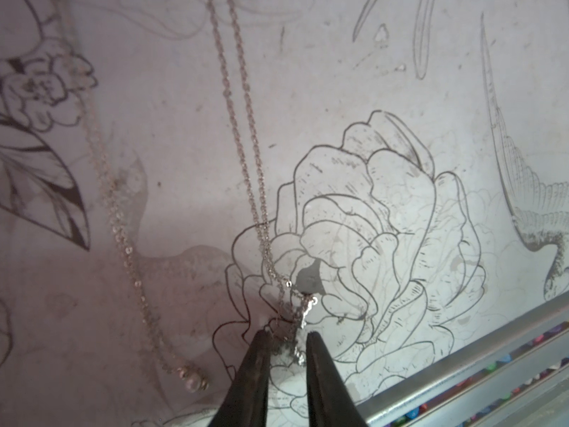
Compared with the surface at [196, 231], the surface at [543, 323] is farther from the lens by 2.5 in.
The depth of the surface at [95, 251] is 3.2 in.
In terms of distance to the camera, between the surface at [558, 339] and the surface at [24, 199] the larger belongs to the surface at [558, 339].
The depth of the surface at [566, 196] is 5.3 in.
The range from the camera to the surface at [408, 54] is 3.7 in.
